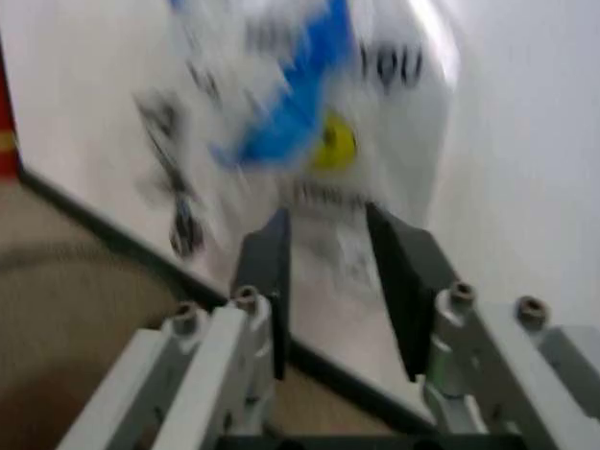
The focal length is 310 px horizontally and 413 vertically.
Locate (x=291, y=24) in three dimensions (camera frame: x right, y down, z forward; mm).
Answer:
(-12, -196, 406)

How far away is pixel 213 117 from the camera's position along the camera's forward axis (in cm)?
46.1

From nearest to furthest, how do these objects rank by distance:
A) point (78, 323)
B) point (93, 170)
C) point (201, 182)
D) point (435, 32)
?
point (435, 32)
point (201, 182)
point (78, 323)
point (93, 170)

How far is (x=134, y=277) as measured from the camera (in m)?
0.70

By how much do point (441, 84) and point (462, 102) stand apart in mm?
53

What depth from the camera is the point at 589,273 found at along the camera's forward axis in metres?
0.39

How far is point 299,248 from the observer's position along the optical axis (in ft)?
1.52

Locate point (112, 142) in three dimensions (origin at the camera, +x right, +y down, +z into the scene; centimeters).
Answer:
(-40.3, -13.3, 66.0)

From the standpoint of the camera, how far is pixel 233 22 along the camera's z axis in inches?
17.09

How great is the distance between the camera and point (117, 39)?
583 millimetres

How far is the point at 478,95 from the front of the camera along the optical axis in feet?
1.27

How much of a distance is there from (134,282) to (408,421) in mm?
602

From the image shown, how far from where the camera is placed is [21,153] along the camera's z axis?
0.81 meters

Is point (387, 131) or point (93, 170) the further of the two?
point (93, 170)

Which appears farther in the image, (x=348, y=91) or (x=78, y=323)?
(x=78, y=323)

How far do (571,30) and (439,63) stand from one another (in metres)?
0.14

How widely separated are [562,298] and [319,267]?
324 millimetres

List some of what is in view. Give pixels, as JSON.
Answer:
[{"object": "bag", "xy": [314, 120]}]
